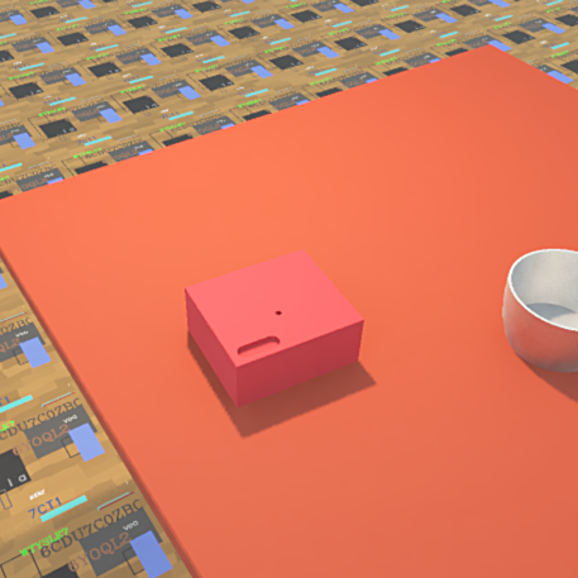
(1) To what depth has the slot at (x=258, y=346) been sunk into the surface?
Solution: Roughly 0.6 centimetres
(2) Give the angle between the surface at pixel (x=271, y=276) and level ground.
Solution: Roughly 0°
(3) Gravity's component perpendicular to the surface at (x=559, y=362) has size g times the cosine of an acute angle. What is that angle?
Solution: Roughly 74°
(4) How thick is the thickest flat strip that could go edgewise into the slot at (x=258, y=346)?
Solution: Roughly 1.6 centimetres
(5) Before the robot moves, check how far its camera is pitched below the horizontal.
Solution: Roughly 42°
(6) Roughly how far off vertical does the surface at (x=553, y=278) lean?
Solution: Roughly 10°
